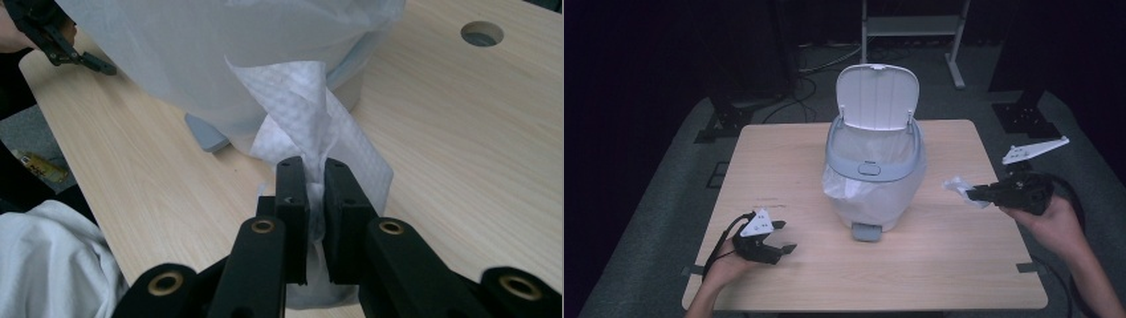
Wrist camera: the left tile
Compute the depth of the tissue near (311, 124) in camera coordinates. (Unit: cm) Just the number.
11.4
Compute the depth of the surface at (380, 236) in camera coordinates. (Unit: cm) Just the number.
6.5
Compute the depth of the surface at (455, 235) in camera coordinates. (Unit: cm) Just the number.
26.4
Compute the depth of the surface at (544, 96) in camera coordinates. (Unit: cm) Just the number.
31.4
Compute the depth of the surface at (479, 136) in camera coordinates. (Unit: cm) Just the number.
30.4
Compute the depth of the surface at (27, 20) in camera coordinates. (Unit: cm) Just the number.
35.3
How far does the surface at (363, 118) lie from the point of view of this shot? (Unit: cm) Just the number.
33.9
